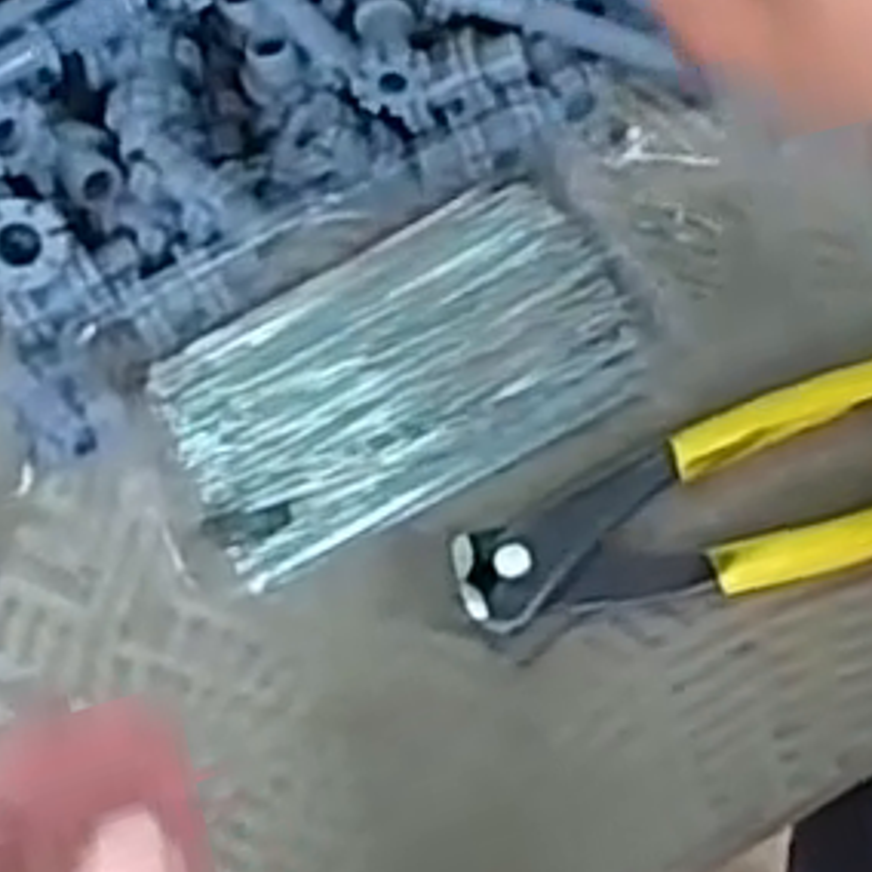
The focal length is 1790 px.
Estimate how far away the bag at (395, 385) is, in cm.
49.2
